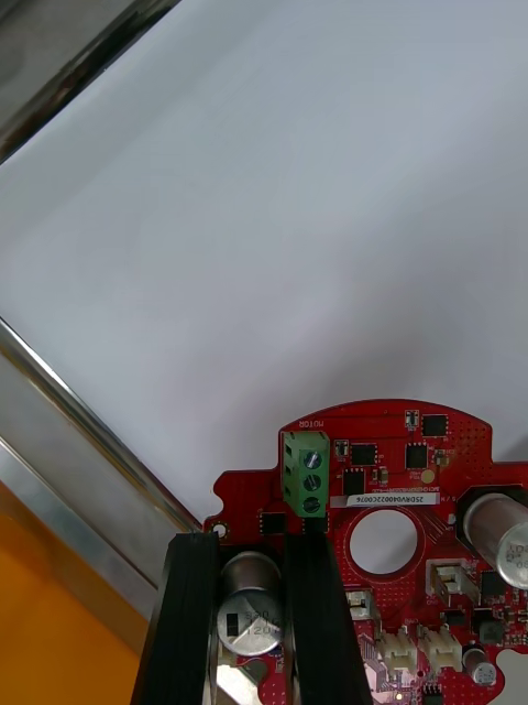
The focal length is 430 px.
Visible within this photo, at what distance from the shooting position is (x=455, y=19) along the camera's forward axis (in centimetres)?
14.5

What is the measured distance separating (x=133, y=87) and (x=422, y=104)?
0.326 ft

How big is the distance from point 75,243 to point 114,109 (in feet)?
0.156

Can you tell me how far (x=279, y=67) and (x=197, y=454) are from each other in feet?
0.458

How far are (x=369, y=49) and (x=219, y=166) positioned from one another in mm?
64

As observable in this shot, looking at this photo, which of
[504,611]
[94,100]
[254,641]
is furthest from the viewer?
[94,100]

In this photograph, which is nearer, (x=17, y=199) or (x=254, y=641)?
(x=254, y=641)

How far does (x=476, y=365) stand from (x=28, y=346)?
16.6cm

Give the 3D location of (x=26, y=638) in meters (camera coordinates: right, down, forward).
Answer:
(-0.092, 0.120, 0.173)

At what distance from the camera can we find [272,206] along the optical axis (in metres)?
0.152

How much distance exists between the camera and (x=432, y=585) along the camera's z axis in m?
0.115

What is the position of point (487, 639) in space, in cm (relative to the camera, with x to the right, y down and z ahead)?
(6.2, 7.9, 11.4)

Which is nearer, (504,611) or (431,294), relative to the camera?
(504,611)

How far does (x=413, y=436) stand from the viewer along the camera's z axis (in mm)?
111

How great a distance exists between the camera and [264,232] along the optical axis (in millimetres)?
153

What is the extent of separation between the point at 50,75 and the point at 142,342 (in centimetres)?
9.1

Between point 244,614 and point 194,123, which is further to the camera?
point 194,123

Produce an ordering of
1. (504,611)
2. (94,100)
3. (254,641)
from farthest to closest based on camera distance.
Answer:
(94,100)
(504,611)
(254,641)

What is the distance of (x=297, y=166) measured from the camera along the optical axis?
0.493ft

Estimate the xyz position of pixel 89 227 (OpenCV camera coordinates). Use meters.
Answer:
(-0.057, -0.040, 0.150)

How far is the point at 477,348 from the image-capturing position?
0.531 feet

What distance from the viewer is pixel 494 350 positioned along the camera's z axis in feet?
0.532

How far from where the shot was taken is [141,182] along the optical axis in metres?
0.149
